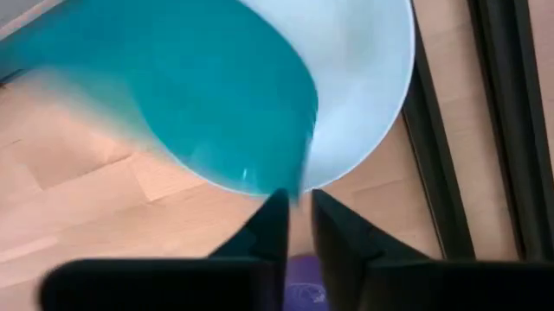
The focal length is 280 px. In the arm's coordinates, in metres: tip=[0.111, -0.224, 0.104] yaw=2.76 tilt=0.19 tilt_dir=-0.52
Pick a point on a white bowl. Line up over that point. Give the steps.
White bowl: at (372, 78)
Spot straight below the gripper: (316, 137)
Gap right in the picture ≈ 0.032 m
Gap up in the picture ≈ 0.043 m
Picture right, in the arm's axes = (cos(yaw), sin(yaw)) = (cos(2.76), sin(2.76)) = (-0.928, 0.372)
Picture up, in the arm's axes = (-sin(yaw), cos(yaw)) = (-0.372, -0.928)
Move = gap right × picture right + gap up × picture up = 0.032 × (-0.928, 0.372) + 0.043 × (-0.372, -0.928) = (-0.046, -0.028) m
Goal = tip + move = (0.111, -0.224) + (-0.046, -0.028) = (0.065, -0.252) m
Length of the move = √((-0.046)² + (-0.028)²) = 0.054 m
Lined up to begin with (within 0.02 m)? 0.054 ≥ 0.02, so no
